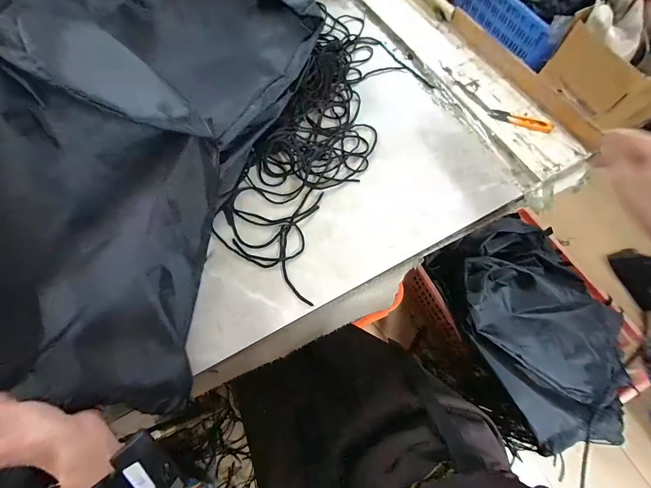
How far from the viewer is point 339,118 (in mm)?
522

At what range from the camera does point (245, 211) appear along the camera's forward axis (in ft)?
1.485

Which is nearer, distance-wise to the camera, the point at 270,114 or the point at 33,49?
the point at 33,49

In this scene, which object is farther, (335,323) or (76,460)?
(335,323)

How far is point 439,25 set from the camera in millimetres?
599

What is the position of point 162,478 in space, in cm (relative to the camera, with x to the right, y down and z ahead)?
(-14.9, 21.4, 27.2)

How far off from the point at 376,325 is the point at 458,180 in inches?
28.13

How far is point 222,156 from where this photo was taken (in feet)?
1.406

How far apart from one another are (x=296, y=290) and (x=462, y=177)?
0.318m

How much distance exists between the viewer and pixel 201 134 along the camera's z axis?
15.03 inches

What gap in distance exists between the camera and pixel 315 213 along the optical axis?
0.452m

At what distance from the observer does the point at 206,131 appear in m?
0.390

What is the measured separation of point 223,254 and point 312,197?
6.23 inches

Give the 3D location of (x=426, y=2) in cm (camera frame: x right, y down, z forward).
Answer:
(20.8, -49.6, 61.2)

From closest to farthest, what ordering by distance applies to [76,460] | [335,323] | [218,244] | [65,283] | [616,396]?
[76,460], [65,283], [218,244], [335,323], [616,396]

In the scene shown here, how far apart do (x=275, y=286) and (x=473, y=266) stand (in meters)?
0.583

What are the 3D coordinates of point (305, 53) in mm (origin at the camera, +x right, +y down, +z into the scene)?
(-31, -297, 465)

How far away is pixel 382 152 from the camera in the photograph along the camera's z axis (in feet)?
1.635

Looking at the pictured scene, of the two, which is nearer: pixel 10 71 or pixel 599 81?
pixel 10 71

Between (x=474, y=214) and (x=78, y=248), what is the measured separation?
0.517 m

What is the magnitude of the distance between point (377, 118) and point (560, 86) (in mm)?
1066

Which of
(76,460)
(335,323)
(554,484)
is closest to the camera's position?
(76,460)

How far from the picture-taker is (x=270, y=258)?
424mm
